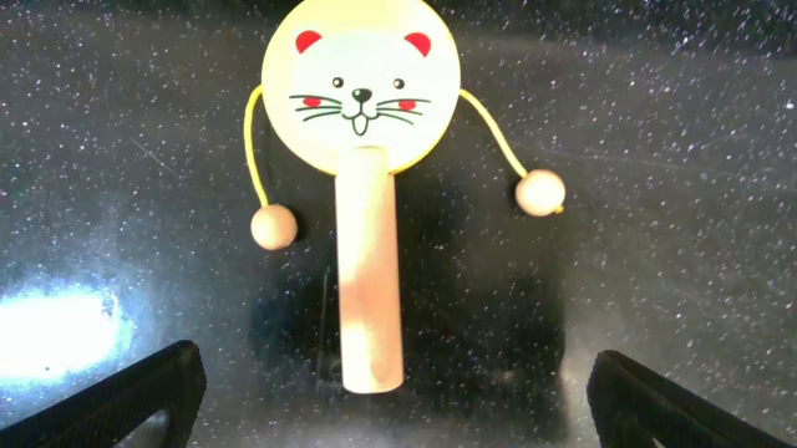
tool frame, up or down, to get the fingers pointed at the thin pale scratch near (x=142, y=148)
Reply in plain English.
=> Shift up.
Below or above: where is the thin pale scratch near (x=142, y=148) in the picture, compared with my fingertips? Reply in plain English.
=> The thin pale scratch near (x=142, y=148) appears above the fingertips in the picture.
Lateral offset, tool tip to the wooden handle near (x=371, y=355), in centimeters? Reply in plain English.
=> About 0.6 cm to the left.
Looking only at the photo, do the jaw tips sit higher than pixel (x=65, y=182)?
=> No.
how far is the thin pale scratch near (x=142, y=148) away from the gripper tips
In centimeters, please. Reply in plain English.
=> About 8.7 cm straight-line.
